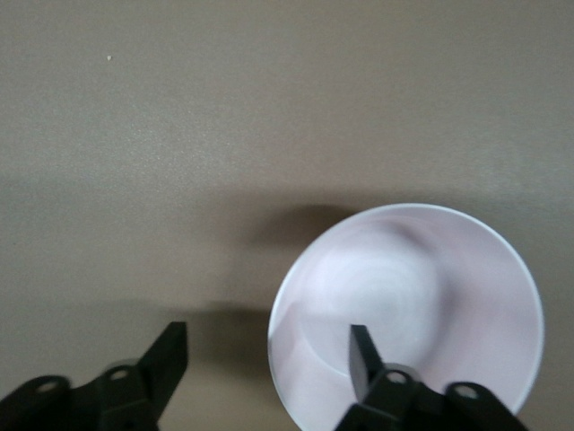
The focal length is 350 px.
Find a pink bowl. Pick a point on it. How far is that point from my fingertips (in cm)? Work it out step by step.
Where the fingertips would meet: pixel (267, 351), depth ≈ 16.4 cm
Pink bowl: pixel (421, 306), depth ≈ 18.9 cm
Forward = object depth - fingertip depth = 18.9 - 16.4 = 2.5 cm
Right of the fingertips ≈ 8.2 cm
Down from the fingertips ≈ -1.5 cm
Total distance = √(forward² + right² + down²) = √(2.5² + 8.2² + (-1.5)²) = 8.7 cm
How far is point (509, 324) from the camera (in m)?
0.163
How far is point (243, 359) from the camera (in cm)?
19.2
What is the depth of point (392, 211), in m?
0.158
